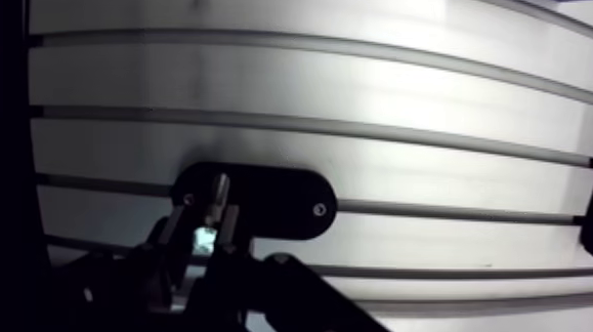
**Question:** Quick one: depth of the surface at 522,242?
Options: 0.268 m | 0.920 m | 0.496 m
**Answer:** 0.268 m

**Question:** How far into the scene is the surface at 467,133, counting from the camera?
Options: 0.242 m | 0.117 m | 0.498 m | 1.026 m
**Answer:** 0.242 m

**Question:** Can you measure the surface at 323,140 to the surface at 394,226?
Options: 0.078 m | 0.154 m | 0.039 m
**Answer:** 0.078 m

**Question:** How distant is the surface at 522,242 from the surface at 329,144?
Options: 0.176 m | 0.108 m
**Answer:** 0.176 m

